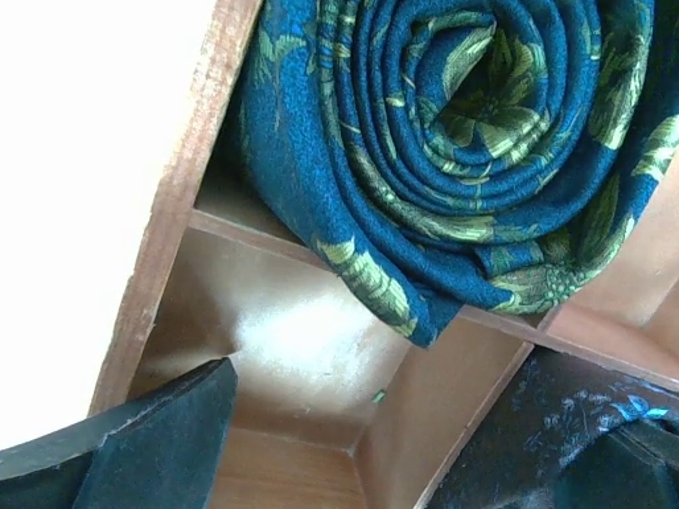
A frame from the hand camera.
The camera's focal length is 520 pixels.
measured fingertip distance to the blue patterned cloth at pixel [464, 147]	7 centimeters.
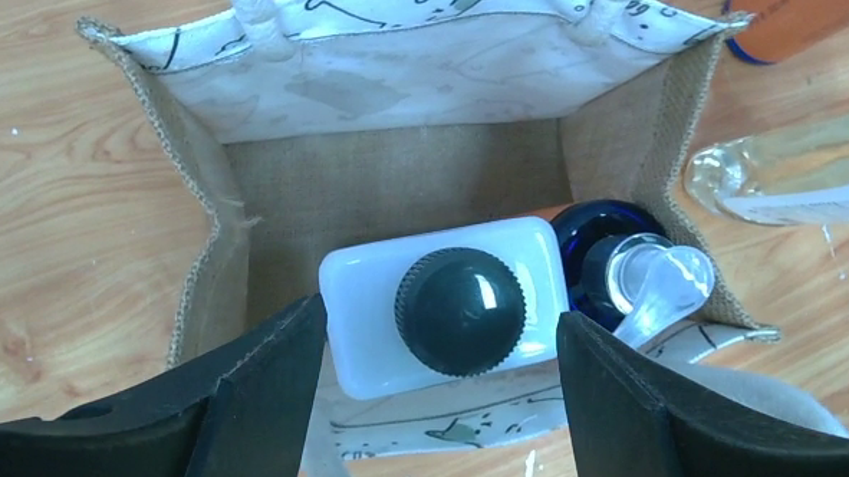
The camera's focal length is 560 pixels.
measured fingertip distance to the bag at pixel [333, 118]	17 centimeters.
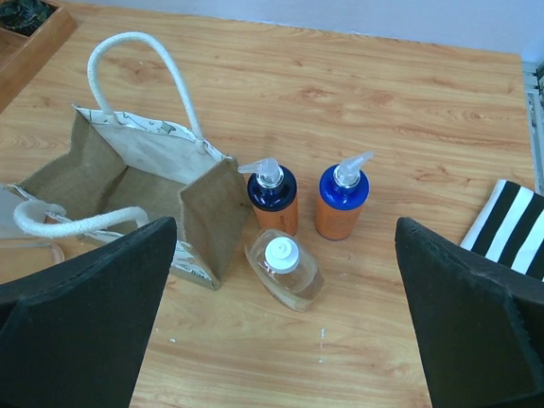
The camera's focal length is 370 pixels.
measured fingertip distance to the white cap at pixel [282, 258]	18 centimeters.
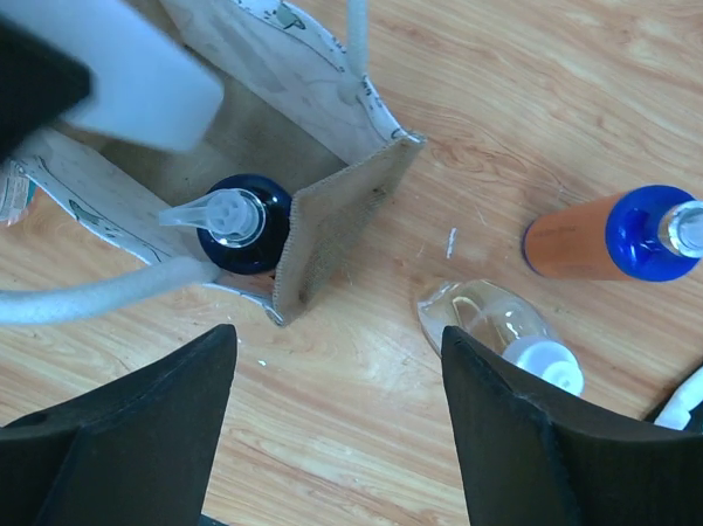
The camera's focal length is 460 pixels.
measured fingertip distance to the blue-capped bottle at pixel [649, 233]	19 centimeters.
